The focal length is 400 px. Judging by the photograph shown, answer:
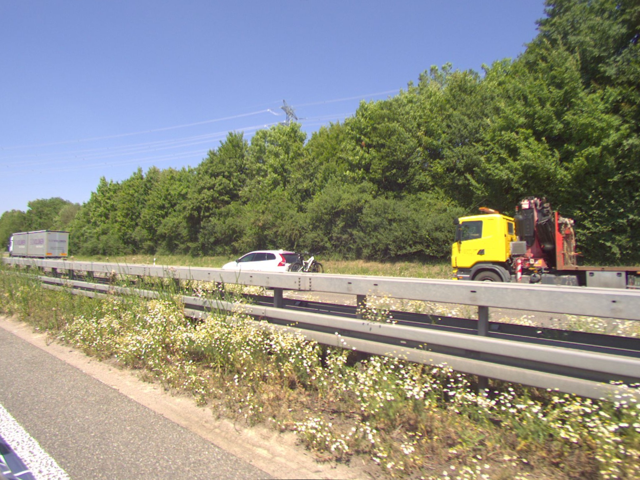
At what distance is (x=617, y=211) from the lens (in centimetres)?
1241

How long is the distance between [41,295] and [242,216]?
113 feet

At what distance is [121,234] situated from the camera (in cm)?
5755

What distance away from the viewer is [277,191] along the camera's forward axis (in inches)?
1661

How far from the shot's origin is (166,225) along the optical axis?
49.2m

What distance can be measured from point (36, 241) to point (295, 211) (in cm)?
3660

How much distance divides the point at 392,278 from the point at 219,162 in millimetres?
45173

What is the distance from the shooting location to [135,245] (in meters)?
58.4

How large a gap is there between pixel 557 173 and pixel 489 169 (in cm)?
535

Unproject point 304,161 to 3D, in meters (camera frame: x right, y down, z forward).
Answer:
(-1.55, -7.38, 38.20)

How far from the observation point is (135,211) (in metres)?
57.6

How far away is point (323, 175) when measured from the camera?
123ft

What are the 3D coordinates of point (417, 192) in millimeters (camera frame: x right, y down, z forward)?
(7074, -3377, 29463)

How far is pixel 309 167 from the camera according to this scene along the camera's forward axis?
39264 mm

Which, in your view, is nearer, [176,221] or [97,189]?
[176,221]

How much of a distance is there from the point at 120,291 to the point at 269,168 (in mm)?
37750

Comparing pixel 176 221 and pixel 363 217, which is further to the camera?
pixel 176 221

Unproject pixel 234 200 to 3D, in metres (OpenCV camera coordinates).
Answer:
(-10.49, -4.67, 48.34)

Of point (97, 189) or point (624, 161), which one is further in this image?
point (97, 189)

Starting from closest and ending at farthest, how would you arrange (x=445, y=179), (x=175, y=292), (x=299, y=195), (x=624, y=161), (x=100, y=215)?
(x=175, y=292) < (x=624, y=161) < (x=445, y=179) < (x=299, y=195) < (x=100, y=215)

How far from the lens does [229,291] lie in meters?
7.13

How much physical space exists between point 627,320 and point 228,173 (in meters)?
45.1

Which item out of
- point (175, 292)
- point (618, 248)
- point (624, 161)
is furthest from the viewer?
point (624, 161)
